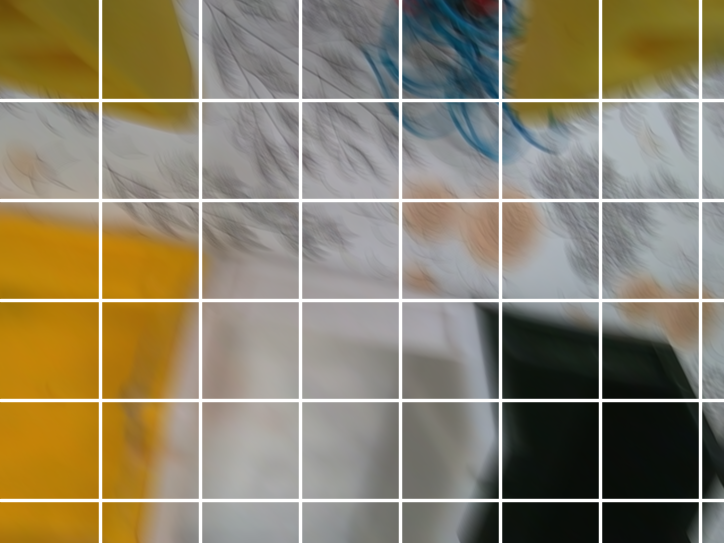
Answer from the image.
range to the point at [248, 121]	0.191 meters
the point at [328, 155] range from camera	0.202 meters
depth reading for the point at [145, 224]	0.194 meters
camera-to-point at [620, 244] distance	0.247 meters
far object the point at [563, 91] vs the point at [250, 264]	The point at [250, 264]
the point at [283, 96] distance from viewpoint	0.191 meters
